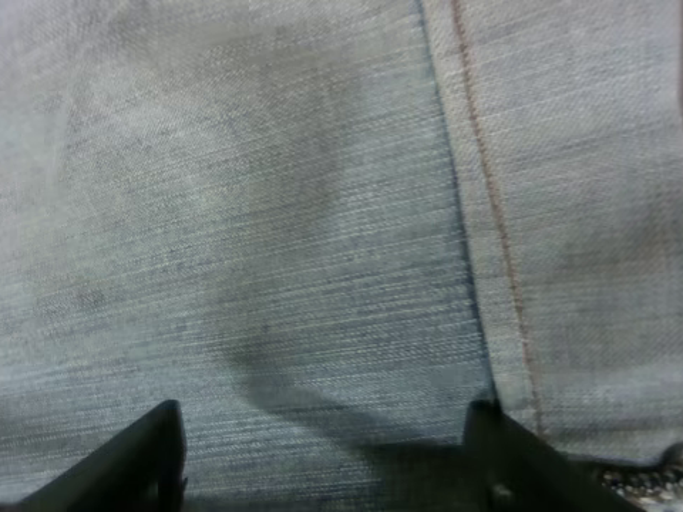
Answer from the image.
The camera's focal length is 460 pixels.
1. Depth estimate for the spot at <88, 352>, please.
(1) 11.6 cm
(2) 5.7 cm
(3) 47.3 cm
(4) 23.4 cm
(1) 11.6 cm
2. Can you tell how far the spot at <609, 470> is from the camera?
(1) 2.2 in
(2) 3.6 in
(2) 3.6 in
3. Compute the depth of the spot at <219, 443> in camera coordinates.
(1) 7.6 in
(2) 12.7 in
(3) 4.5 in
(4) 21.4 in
(3) 4.5 in
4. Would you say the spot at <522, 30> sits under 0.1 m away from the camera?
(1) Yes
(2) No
(1) Yes
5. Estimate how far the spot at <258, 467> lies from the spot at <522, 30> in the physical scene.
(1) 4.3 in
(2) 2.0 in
(1) 4.3 in
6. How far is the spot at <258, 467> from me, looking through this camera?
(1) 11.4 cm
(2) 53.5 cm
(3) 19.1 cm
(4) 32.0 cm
(1) 11.4 cm
